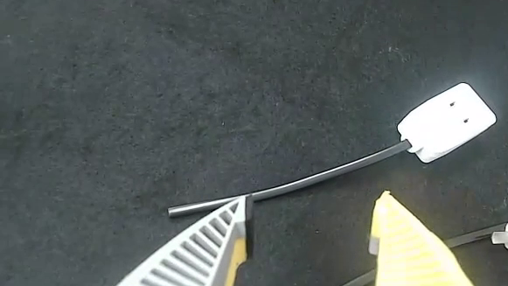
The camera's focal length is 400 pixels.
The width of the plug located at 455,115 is 0.03 m.
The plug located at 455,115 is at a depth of 0.22 m.
